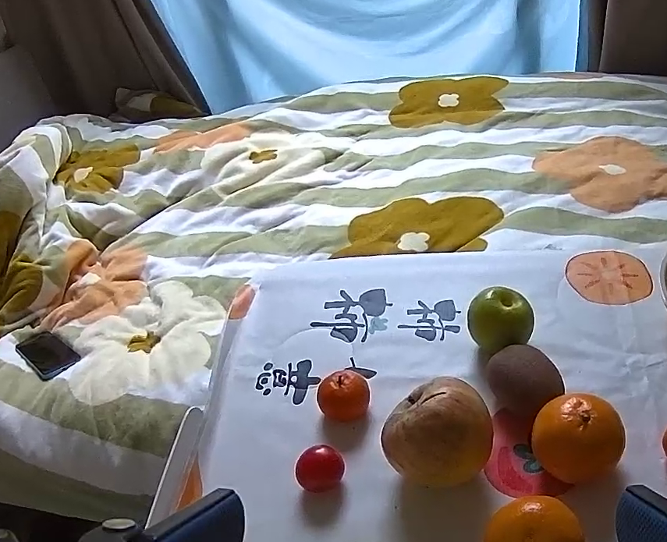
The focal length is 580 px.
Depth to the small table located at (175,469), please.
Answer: 382 millimetres.
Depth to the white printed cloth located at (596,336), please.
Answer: 441 millimetres.
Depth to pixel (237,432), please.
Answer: 440 millimetres.
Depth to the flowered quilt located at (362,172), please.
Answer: 1156 millimetres.
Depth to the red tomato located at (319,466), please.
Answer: 375 millimetres.
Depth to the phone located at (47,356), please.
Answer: 890 millimetres.
